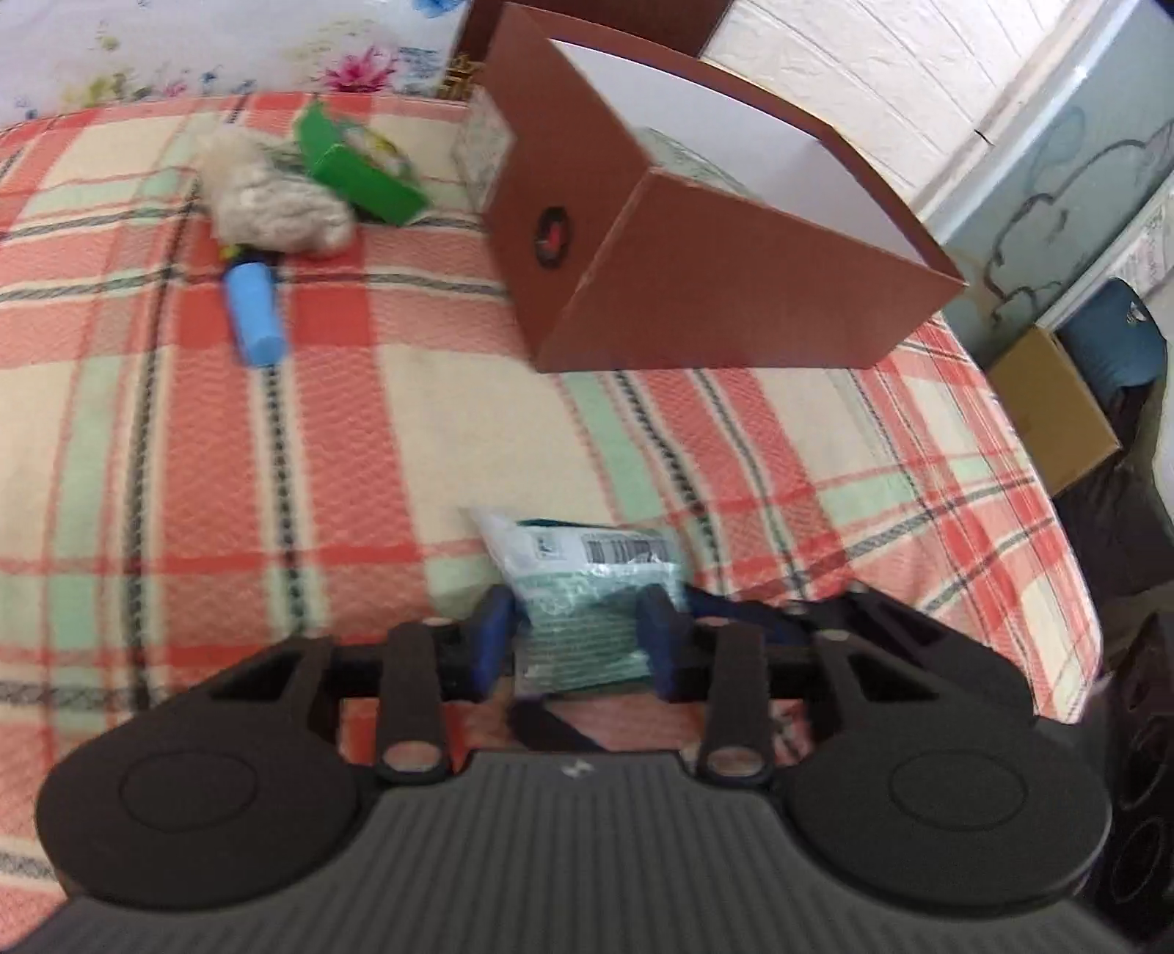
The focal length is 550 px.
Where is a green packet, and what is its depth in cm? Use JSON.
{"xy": [577, 577], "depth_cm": 14.4}
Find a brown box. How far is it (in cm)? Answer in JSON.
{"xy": [629, 263], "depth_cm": 17.8}
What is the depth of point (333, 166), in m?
0.185
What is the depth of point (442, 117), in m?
0.304
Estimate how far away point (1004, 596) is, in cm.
28.6
